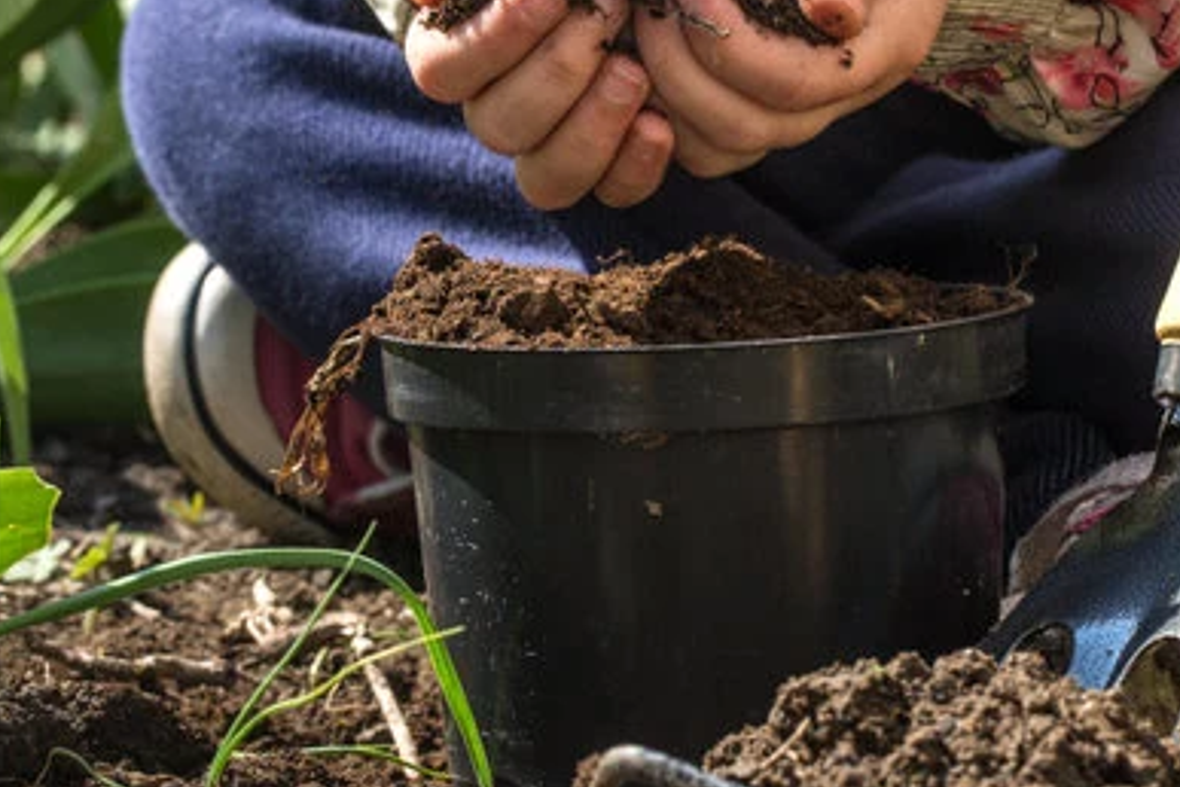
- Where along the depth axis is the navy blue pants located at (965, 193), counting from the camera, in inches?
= 47.8
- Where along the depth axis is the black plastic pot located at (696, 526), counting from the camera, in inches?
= 39.9
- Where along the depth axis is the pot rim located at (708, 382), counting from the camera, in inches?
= 39.5
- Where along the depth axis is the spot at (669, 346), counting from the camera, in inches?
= 39.4
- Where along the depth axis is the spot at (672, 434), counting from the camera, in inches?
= 39.7
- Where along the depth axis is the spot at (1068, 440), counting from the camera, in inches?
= 47.1
